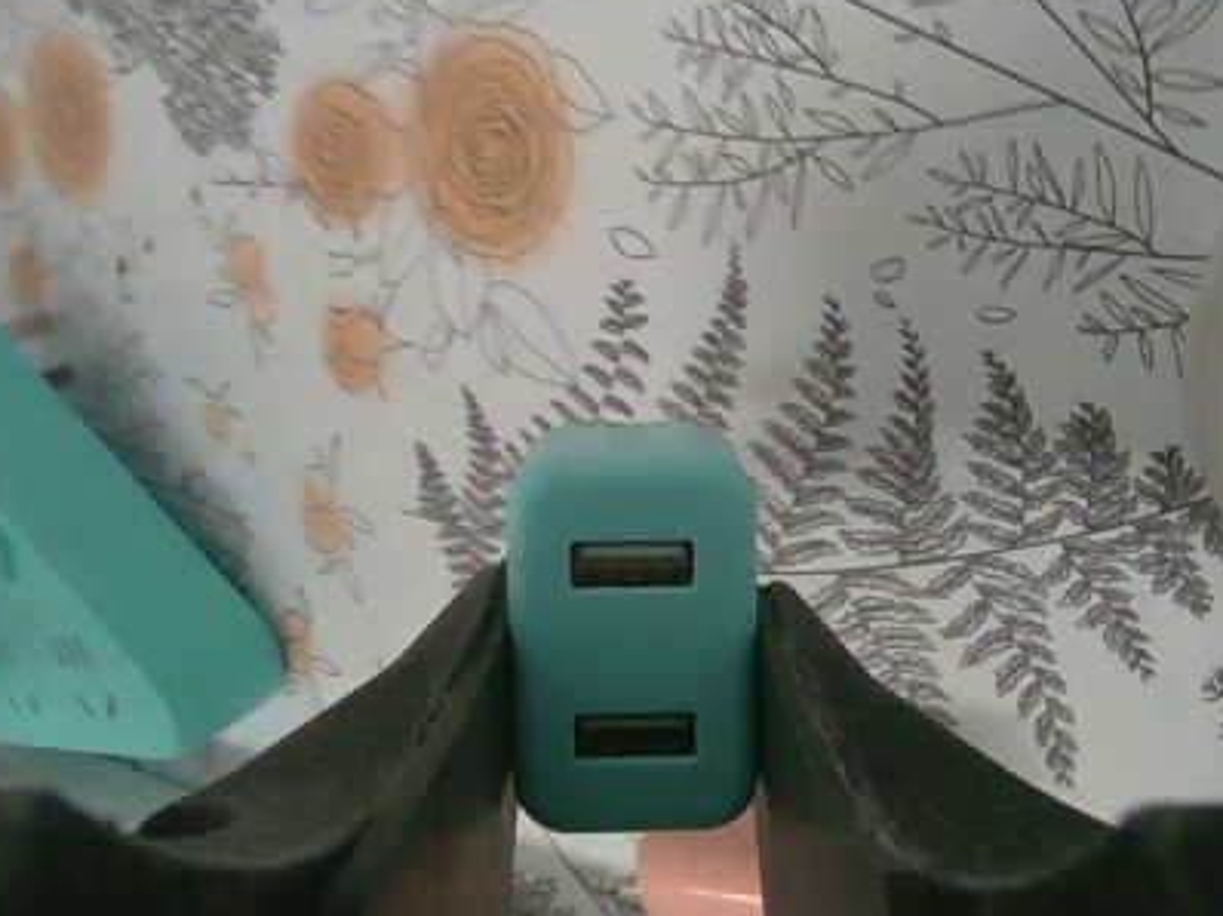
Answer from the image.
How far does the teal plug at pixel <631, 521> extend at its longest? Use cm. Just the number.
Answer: 4.2
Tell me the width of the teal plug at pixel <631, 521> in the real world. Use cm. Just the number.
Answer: 2.5
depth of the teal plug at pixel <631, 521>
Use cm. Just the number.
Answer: 12.3
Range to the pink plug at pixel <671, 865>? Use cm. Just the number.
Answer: 18.4
